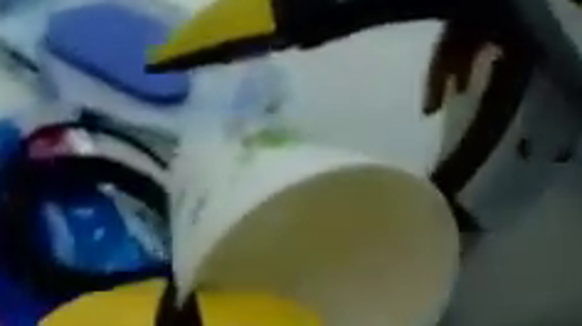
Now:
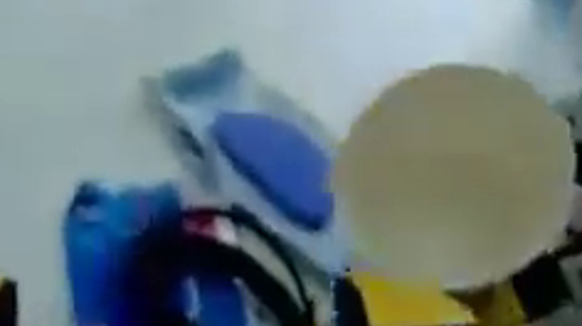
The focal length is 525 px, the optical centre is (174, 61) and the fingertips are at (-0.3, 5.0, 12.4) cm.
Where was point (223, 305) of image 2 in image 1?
[95, 220]
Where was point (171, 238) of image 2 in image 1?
[22, 169]
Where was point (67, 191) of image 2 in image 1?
out of view
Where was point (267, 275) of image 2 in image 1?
[135, 172]
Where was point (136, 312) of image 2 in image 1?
[6, 262]
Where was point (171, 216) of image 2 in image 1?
[15, 148]
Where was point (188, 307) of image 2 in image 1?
[55, 238]
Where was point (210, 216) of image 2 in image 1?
[60, 131]
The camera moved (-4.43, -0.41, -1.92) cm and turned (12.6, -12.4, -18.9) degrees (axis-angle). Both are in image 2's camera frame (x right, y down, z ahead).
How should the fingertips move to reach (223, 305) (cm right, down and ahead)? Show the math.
Match in image 1: (95, 220)
Lens distortion: too large to triangulate
Depth by eye ≈ 25.6 cm
Right of the camera ≈ 2.6 cm
Down from the camera ≈ 12.9 cm
Offset = (right, down, depth) − fingertips = (2.6, 12.9, 25.6) − (-0.3, 5.0, 12.4) = (2.9, 7.9, 13.2) cm
Between the fingers? no
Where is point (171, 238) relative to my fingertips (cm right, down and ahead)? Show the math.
Match in image 1: (22, 169)
Lens distortion: too large to triangulate
Depth by eye ≈ 26.0 cm
Right of the camera ≈ -0.1 cm
Down from the camera ≈ 9.1 cm
Offset = (right, down, depth) − fingertips = (-0.1, 9.1, 26.0) − (-0.3, 5.0, 12.4) = (0.2, 4.1, 13.6) cm
Between the fingers? no
